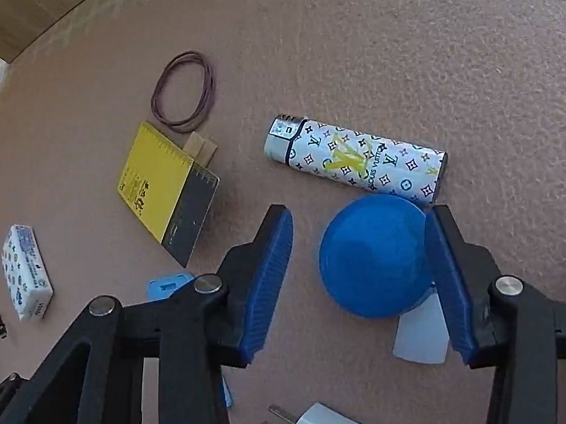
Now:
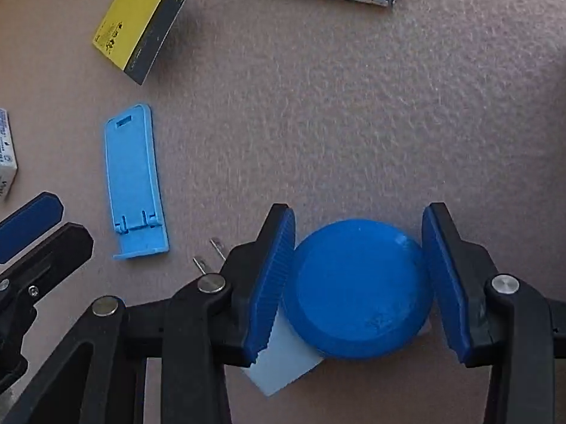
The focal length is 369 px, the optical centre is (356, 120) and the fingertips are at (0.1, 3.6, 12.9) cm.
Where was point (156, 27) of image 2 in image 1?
[188, 204]
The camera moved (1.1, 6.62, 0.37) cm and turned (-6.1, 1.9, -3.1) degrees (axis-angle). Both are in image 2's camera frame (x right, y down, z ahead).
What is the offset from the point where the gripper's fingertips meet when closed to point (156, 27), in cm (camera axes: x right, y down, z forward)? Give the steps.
Same point in image 1: (188, 204)
Lens distortion: too large to triangulate
Depth by eye ≈ 16.0 cm
Right of the camera ≈ -10.0 cm
Down from the camera ≈ -4.6 cm
From the fingertips = (right, down, depth) - fingertips = (-10.0, -4.6, 16.0) - (0.1, 3.6, 12.9) = (-10.1, -8.2, 3.1) cm
Would the fingertips close on that exact spot? no
